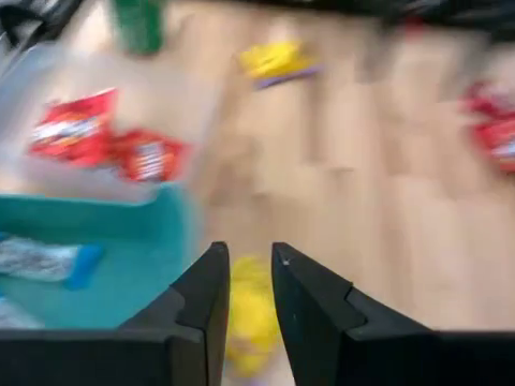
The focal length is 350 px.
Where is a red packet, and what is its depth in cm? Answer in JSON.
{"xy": [72, 133], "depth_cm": 29.6}
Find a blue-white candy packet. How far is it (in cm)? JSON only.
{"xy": [8, 255], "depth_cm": 26.3}
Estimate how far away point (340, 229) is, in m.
0.309
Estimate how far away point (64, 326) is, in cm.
25.0
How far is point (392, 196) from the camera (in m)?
0.331
